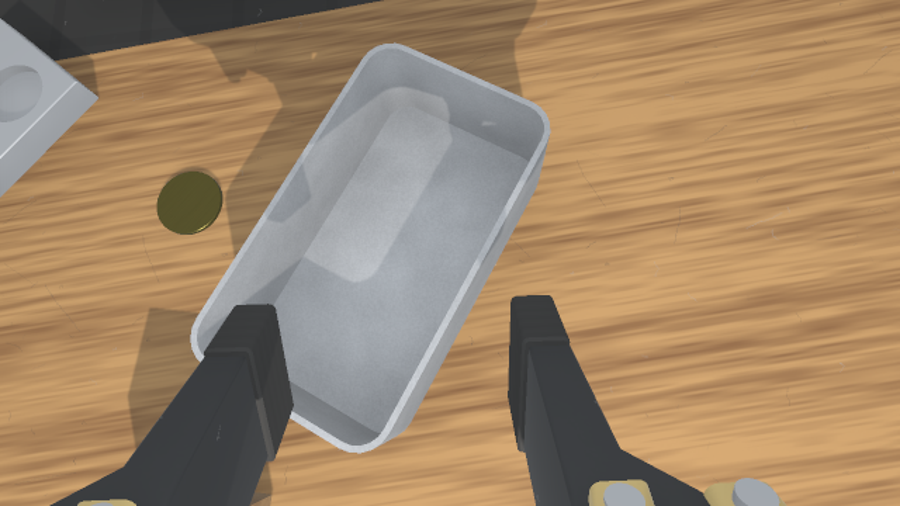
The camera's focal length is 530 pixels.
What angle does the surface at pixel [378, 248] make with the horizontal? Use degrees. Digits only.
0
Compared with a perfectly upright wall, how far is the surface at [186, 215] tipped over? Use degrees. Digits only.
90
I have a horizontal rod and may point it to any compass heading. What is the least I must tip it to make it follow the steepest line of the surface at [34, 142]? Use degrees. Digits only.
90
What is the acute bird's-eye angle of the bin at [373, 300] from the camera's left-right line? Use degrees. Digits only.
61
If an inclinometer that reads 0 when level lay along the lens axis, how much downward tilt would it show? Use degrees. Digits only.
75
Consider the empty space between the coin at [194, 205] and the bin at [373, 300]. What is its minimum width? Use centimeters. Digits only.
3.7
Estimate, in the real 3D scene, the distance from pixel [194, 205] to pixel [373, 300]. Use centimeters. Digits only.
7.9
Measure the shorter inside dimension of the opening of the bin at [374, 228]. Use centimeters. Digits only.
6.1
